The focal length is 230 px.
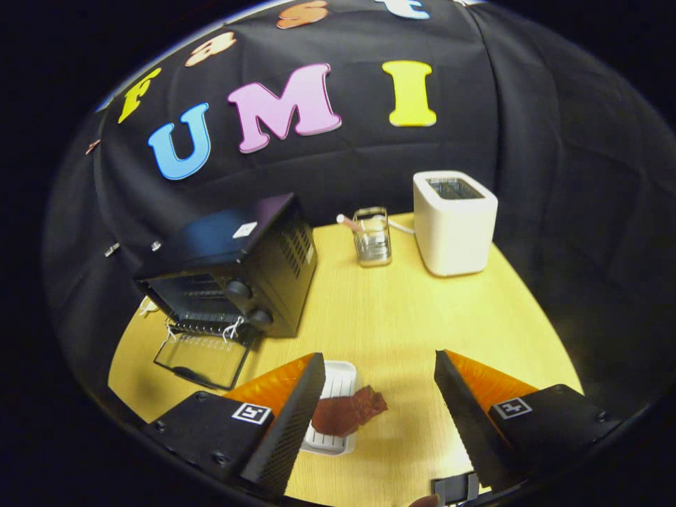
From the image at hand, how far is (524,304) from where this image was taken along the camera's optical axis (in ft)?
0.884

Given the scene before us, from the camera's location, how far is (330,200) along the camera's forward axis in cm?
79.4

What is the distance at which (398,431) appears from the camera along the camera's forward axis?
0.198 meters

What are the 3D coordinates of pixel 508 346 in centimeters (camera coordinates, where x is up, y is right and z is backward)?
(-15.0, 23.3, -23.2)

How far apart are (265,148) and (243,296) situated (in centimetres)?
62.8

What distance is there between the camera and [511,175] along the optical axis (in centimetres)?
61.5

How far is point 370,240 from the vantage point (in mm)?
466

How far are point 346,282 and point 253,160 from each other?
0.594 m

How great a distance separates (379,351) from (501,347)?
183mm

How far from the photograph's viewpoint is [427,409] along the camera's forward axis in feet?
0.696

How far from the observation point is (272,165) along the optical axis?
2.361 feet

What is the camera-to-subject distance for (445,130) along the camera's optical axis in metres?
0.605

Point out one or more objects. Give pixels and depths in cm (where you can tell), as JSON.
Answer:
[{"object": "black toaster oven", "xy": [236, 270], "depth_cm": 27.3}, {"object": "clear glass container", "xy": [372, 236]}, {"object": "white pop-up toaster", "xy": [455, 222], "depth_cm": 31.9}, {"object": "wooden table", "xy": [398, 317], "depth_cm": 35.6}, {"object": "small white tray", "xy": [342, 379]}]

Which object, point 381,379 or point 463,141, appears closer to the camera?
point 381,379

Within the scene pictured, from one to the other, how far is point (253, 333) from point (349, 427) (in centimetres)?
23.0

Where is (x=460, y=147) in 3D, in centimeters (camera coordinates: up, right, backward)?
(43.1, 40.3, -63.5)

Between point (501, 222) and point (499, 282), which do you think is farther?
point (501, 222)

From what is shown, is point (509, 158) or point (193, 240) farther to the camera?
point (509, 158)
